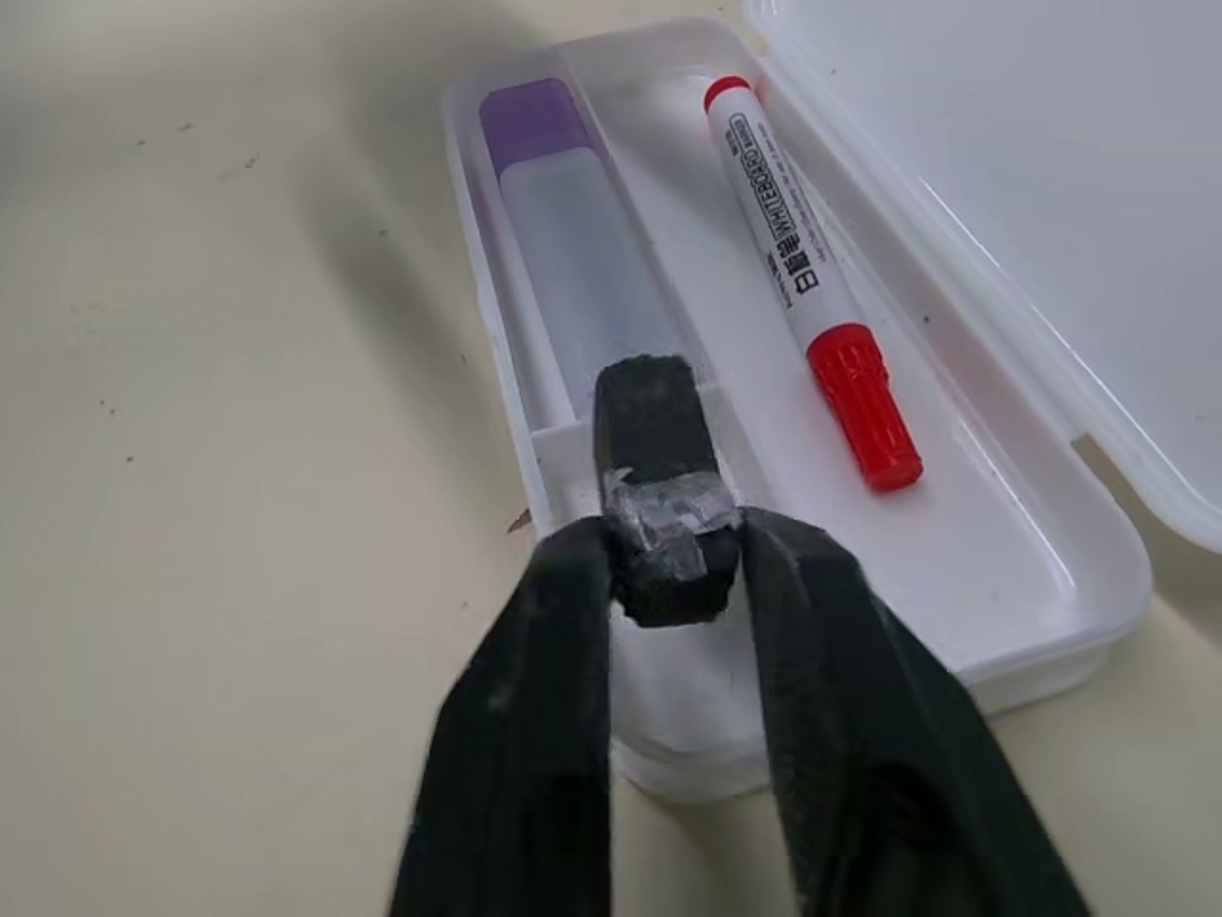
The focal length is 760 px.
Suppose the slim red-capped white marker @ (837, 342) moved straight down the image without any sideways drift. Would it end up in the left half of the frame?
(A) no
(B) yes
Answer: (A)
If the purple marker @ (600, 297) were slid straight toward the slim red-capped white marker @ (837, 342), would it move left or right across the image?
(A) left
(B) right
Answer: (B)
